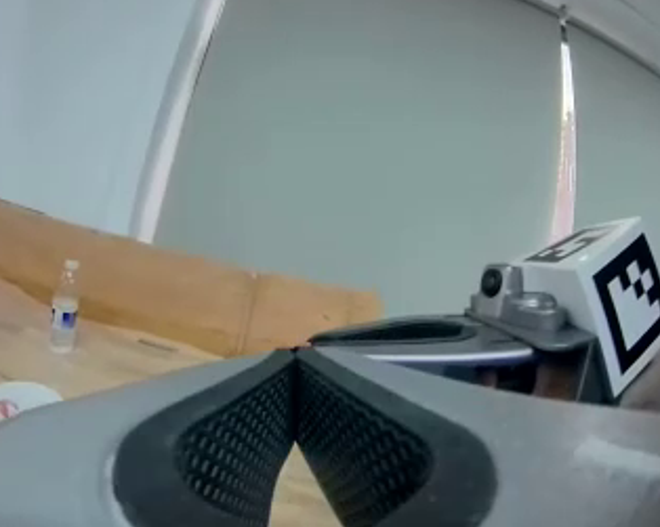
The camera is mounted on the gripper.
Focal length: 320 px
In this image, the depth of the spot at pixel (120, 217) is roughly 943 mm.
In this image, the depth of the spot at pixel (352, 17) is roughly 1136 mm.
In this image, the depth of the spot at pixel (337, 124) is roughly 1188 mm.
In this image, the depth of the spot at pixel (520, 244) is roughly 1352 mm.
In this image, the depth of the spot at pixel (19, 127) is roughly 848 mm.
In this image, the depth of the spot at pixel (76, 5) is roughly 811 mm.
